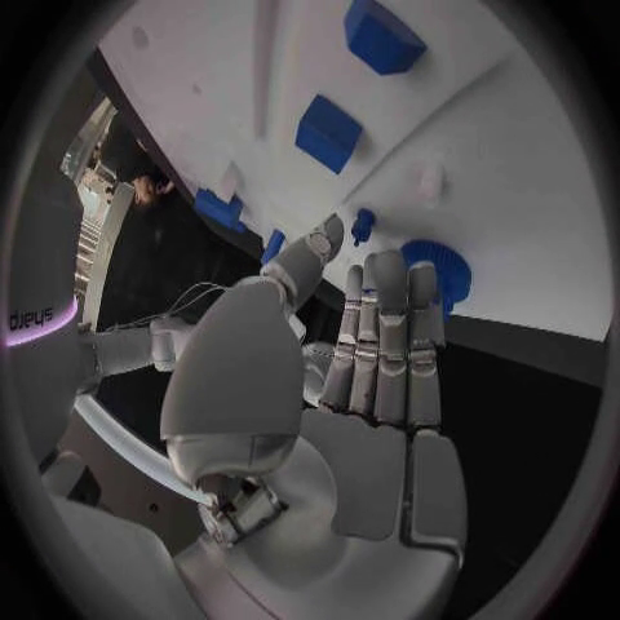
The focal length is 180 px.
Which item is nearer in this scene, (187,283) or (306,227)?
(306,227)

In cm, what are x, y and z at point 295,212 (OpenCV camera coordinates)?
(-1.6, -7.5, 15.7)

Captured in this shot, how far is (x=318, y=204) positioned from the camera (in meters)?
0.126

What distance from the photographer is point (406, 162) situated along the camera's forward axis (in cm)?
6.1

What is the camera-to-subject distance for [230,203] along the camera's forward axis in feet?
0.625

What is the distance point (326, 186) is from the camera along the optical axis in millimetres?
101

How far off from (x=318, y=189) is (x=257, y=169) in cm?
5.5

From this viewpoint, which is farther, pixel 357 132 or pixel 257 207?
pixel 257 207

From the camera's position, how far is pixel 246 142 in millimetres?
95

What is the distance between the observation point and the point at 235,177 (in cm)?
14.4

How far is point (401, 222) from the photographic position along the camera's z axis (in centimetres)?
10.0

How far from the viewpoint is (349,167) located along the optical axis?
0.248ft

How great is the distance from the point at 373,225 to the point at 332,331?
4.215 ft

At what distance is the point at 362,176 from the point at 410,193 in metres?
0.026

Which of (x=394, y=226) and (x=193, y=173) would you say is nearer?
(x=394, y=226)

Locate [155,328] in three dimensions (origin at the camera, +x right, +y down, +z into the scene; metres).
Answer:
(-0.411, 0.038, 0.355)

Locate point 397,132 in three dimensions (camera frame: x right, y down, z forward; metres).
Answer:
(0.031, -0.052, 0.047)

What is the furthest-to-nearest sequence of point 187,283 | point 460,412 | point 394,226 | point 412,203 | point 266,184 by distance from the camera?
point 187,283, point 460,412, point 266,184, point 394,226, point 412,203

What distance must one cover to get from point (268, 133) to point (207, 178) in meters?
0.121

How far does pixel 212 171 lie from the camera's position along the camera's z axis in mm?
139

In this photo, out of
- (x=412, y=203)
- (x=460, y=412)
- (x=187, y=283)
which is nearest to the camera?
(x=412, y=203)

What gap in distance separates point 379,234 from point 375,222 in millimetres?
13

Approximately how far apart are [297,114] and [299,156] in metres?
0.027
